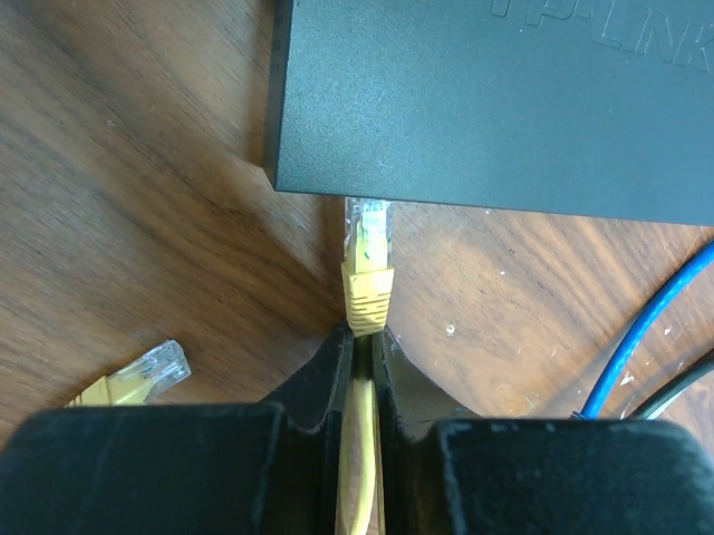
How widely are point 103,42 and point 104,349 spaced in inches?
3.23

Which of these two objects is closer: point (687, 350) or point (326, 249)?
point (326, 249)

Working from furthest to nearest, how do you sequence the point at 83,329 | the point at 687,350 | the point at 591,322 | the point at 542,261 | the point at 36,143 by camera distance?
the point at 687,350, the point at 591,322, the point at 542,261, the point at 83,329, the point at 36,143

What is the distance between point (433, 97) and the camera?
103mm

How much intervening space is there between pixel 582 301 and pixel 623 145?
0.262 feet

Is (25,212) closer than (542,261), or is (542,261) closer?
(25,212)

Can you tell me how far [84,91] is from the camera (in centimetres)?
9.9

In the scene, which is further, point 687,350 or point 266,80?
point 687,350

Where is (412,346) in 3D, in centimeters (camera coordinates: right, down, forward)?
(1.7, 2.7, 16.5)

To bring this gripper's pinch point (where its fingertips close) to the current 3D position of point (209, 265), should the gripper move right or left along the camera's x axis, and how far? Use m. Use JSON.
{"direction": "left", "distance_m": 0.044}

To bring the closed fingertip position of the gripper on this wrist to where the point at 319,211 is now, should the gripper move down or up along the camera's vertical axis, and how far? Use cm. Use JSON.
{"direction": "up", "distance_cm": 3.7}

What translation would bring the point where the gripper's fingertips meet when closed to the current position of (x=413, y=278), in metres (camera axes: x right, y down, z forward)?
(0.018, -0.017, 0.002)

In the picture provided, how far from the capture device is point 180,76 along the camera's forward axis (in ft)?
0.34

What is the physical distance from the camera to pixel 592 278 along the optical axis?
0.18 meters

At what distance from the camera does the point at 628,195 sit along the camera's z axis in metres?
0.13

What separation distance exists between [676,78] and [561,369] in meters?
0.13

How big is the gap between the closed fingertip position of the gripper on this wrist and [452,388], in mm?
58

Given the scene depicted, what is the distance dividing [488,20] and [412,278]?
0.261 feet

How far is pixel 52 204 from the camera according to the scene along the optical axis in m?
0.11

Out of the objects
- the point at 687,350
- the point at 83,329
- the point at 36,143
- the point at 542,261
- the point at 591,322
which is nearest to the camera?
the point at 36,143

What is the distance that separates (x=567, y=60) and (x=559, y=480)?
109 millimetres

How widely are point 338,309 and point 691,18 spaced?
0.13 meters

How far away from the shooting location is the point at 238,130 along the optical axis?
0.372ft

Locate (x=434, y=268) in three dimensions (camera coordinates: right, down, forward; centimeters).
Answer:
(2.4, -0.2, 15.2)

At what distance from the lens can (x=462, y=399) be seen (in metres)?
0.19

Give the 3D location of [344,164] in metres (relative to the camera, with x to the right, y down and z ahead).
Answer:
(-0.005, -0.026, 0.102)

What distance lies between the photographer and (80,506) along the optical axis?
0.03 m
